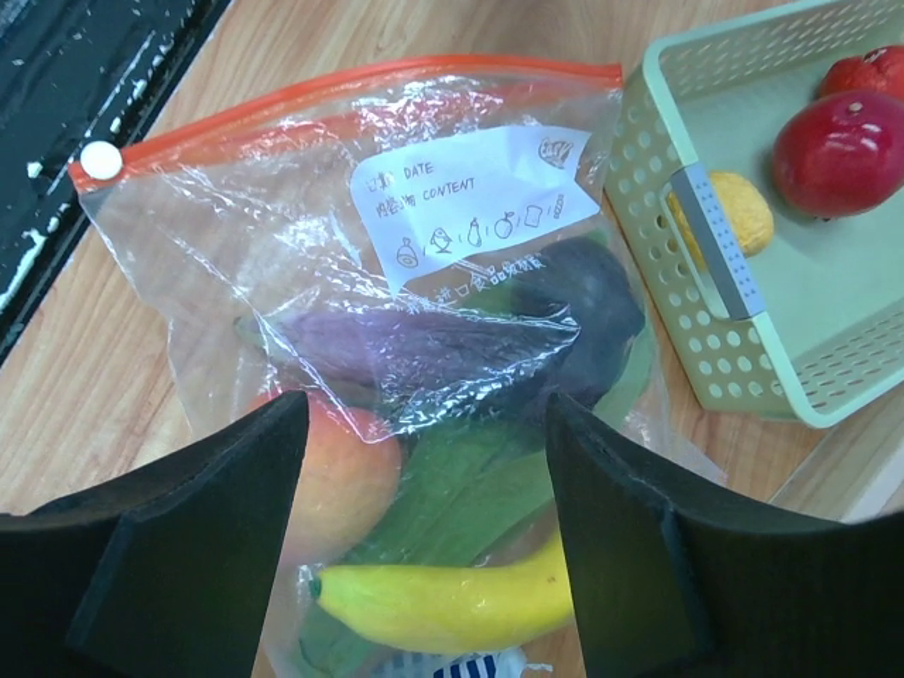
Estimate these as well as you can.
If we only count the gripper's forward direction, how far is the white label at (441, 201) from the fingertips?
approx. 4.3 in
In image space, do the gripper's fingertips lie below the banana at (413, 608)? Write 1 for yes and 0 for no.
0
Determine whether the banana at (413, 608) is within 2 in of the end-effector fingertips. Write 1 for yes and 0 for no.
0
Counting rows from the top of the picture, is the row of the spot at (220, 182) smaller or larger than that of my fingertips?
smaller
